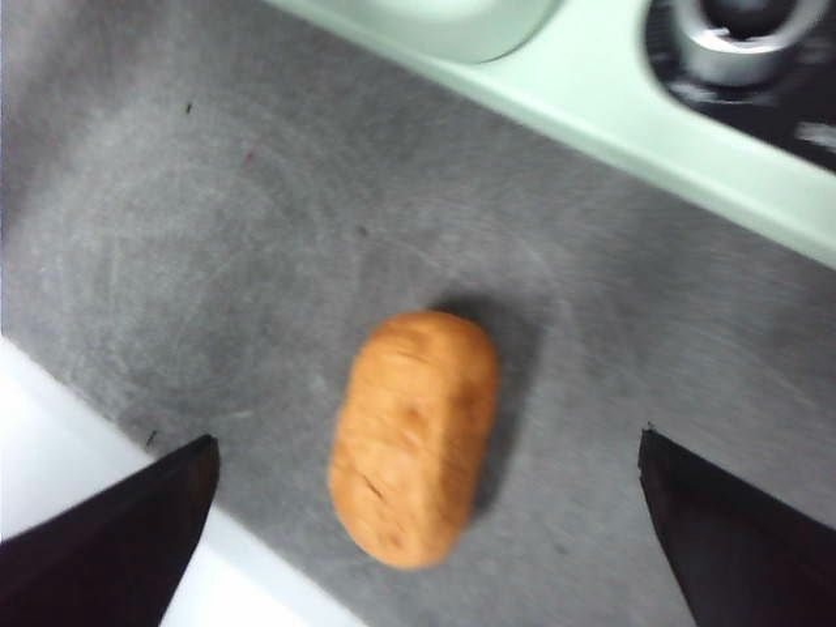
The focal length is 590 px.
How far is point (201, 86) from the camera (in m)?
0.28
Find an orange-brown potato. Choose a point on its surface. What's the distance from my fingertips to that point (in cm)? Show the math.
Where the fingertips would meet: at (433, 453), depth: about 12.3 cm
Orange-brown potato: at (416, 435), depth: about 19.1 cm
Forward = object depth - fingertip depth = 19.1 - 12.3 = 6.8 cm
Right of the fingertips: about -0.5 cm
Down from the fingertips: about 1.1 cm
Straight-line distance = sqrt(forward^2 + right^2 + down^2) = sqrt(6.8^2 + (-0.5)^2 + 1.1^2) = 6.9 cm
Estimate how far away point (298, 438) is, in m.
0.26
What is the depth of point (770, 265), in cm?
20.7
